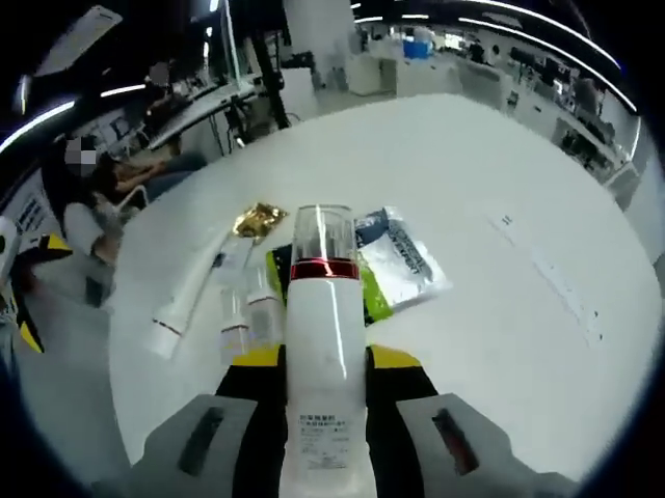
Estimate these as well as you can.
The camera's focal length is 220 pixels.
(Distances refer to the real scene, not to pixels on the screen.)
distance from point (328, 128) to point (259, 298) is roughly 0.413 m
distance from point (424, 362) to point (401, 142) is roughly 0.363 m
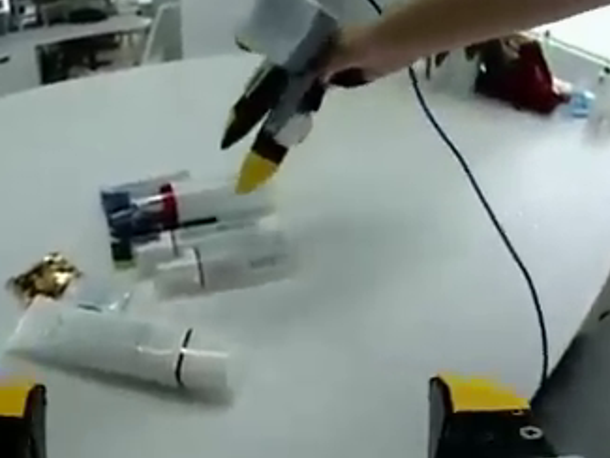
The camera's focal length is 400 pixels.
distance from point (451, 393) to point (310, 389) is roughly 0.184 m
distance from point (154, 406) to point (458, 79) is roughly 1.050 m
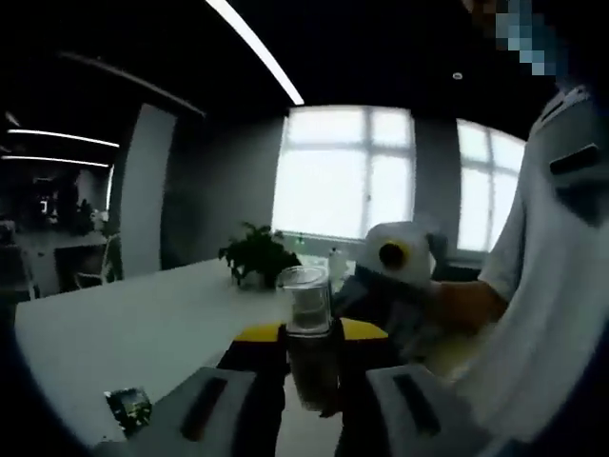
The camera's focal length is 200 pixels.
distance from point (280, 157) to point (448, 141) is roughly 2.335 m
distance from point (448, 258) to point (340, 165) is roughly 1.860 m
